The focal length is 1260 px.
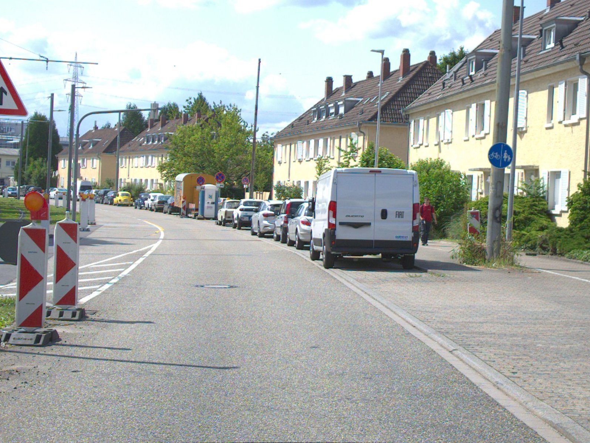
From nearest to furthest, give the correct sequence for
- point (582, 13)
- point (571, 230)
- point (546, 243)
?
point (571, 230) < point (546, 243) < point (582, 13)

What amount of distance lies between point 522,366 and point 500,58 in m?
46.0

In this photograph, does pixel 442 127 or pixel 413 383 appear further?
pixel 442 127

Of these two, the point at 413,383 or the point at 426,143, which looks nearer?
the point at 413,383

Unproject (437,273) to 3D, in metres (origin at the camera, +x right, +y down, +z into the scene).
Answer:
(2.99, 1.08, 26.56)

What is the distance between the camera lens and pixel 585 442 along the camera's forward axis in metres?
7.99

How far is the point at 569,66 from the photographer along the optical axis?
4165 centimetres

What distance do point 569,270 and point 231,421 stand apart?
2053 cm

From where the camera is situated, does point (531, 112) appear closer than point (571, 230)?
No

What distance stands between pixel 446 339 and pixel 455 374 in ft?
9.65

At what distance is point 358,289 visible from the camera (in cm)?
2185

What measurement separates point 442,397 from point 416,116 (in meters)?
67.5

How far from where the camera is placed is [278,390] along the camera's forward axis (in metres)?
10.2

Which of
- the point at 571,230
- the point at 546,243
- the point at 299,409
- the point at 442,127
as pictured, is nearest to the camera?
the point at 299,409

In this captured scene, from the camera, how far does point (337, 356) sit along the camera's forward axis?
12.4m

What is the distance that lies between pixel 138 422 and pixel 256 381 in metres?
2.16

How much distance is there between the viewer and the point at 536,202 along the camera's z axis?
1667 inches

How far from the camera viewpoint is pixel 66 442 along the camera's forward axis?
7908 millimetres

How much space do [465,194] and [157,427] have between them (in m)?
42.7

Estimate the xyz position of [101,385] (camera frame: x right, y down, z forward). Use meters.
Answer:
(-1.56, 1.31, 10.19)

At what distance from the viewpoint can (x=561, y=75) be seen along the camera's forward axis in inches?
1696

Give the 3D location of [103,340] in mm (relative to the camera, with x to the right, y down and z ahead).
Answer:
(-2021, 1247, 13323)

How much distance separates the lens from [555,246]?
36.0 meters
